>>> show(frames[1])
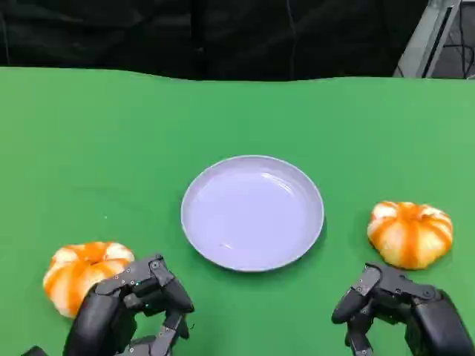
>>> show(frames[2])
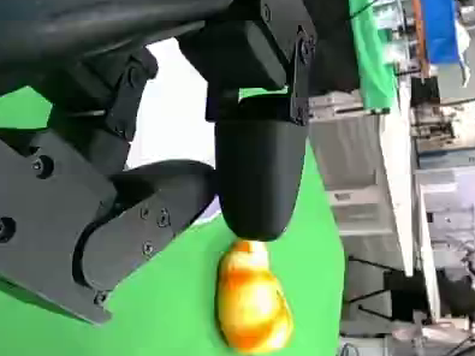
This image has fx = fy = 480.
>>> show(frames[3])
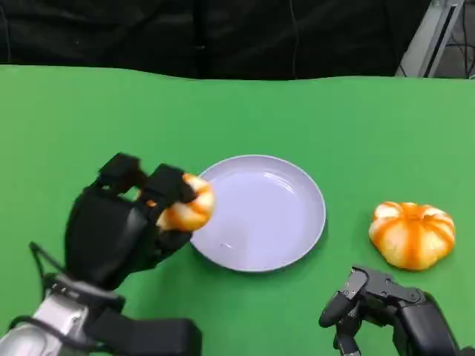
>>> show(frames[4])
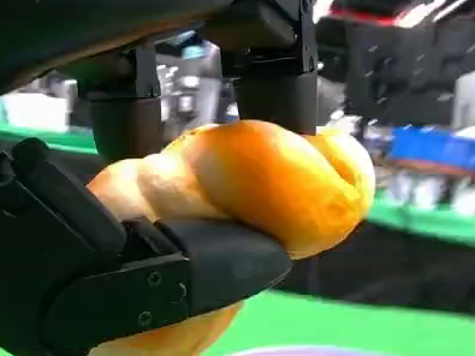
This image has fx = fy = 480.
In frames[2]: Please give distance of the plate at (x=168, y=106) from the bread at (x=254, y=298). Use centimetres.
Close to 17 centimetres.
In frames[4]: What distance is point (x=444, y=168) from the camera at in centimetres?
Somewhere near 106 centimetres.
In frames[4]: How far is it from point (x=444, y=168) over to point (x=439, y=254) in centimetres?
Somewhere around 22 centimetres.
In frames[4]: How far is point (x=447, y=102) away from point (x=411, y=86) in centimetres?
My estimate is 21 centimetres.
